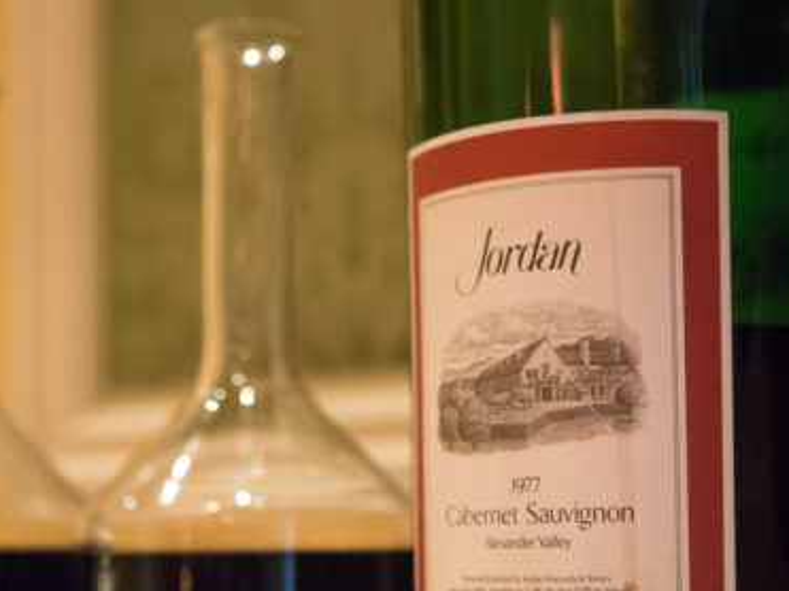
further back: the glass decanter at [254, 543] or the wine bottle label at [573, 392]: the glass decanter
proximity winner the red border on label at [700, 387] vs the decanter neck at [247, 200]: the red border on label
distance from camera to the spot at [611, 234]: 621 millimetres
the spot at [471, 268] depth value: 643 millimetres
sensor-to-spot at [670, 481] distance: 618 millimetres
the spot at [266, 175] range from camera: 792 millimetres
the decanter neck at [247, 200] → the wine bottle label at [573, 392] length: 203 millimetres
